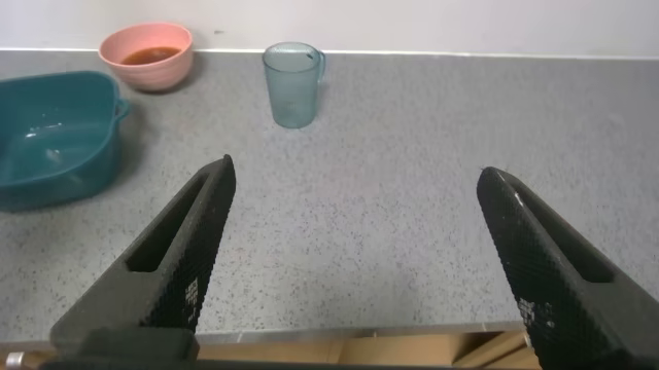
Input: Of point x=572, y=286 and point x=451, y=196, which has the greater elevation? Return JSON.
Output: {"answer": "point x=572, y=286"}
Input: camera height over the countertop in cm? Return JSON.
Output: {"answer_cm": 36.8}
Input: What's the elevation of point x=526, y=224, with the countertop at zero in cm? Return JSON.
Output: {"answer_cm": 29.2}
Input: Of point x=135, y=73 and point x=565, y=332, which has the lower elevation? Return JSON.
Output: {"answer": "point x=135, y=73"}
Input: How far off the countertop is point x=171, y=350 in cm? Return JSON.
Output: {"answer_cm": 30.1}
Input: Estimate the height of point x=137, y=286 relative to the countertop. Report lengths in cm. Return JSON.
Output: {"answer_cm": 29.7}
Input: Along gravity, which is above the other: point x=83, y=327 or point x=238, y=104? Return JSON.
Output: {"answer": "point x=83, y=327"}
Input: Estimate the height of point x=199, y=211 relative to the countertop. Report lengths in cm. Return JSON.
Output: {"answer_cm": 28.9}
